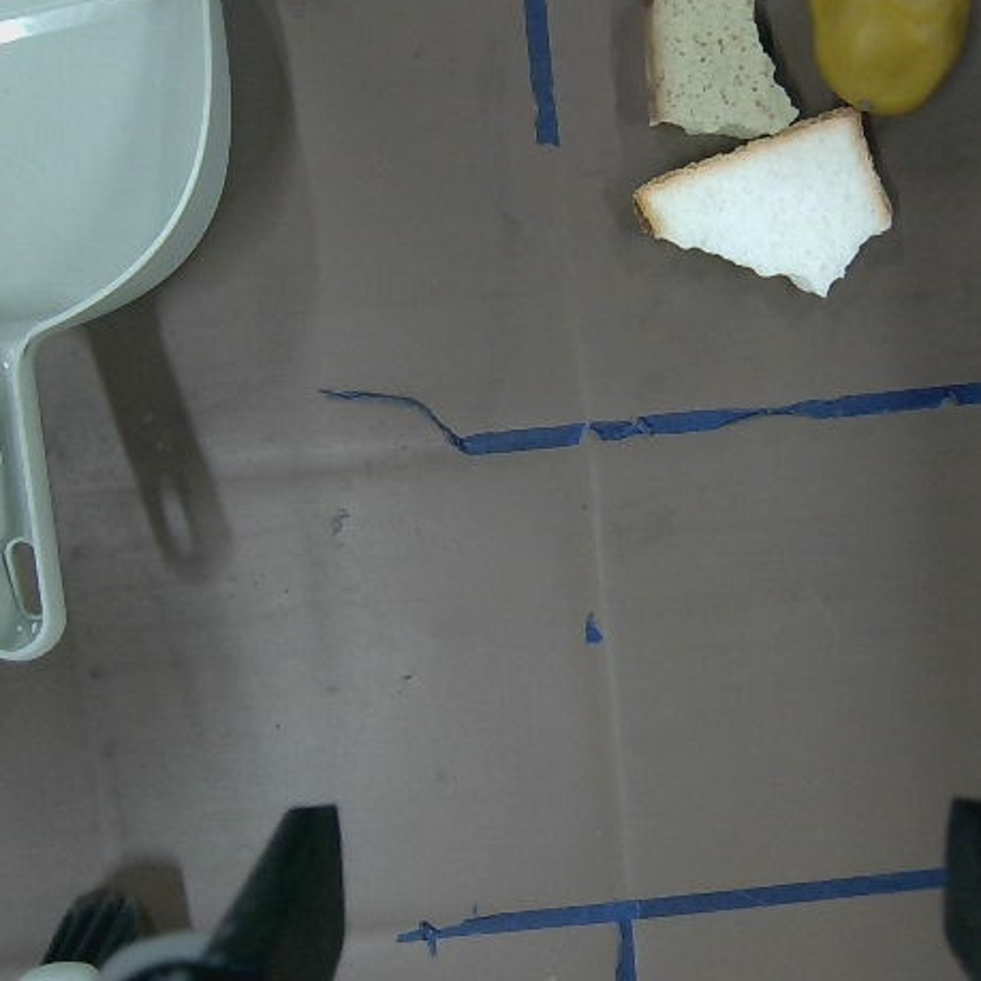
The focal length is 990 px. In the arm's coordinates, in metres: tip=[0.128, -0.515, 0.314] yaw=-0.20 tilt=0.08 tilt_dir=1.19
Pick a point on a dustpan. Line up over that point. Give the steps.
Dustpan: pixel (56, 105)
Spot straight below the gripper: (584, 570)
Error right in the image ≈ -0.237 m
Error up in the image ≈ 0.221 m
Image right, in the arm's axes = (cos(yaw), sin(yaw)) = (cos(-0.20), sin(-0.20)) = (0.980, -0.199)
Image up, in the arm's axes = (-sin(yaw), cos(yaw)) = (0.199, 0.980)
Move = error right * image right + error up * image up = -0.237 * (0.980, -0.199) + 0.221 * (0.199, 0.980) = (-0.188, 0.264) m
Target = tip + move = (0.128, -0.515) + (-0.188, 0.264) = (-0.060, -0.251) m
Length of the move = sqrt((-0.188)^2 + 0.264^2) = 0.324 m
Lined up before moving (within 0.02 m)? 0.324 >= 0.02, so no
